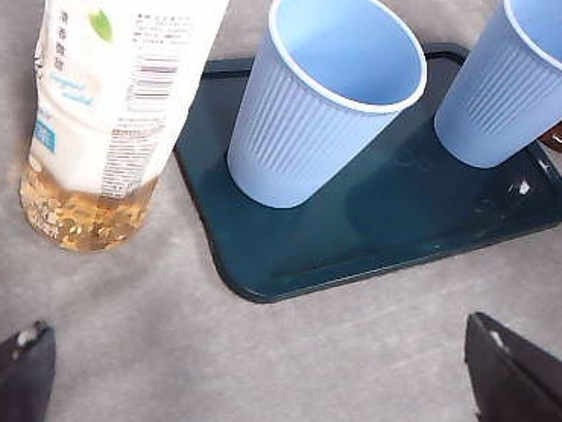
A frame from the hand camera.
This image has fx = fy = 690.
the blue cup at 339,64 forward separation from fingertips along the approach axis = 0.270 metres
fingertip-to-blue cup at 339,64 lateral offset = right by 0.041 metres
the tray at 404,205 L/R of the fingertips = right
fingertip plane to the tray = 0.285 metres
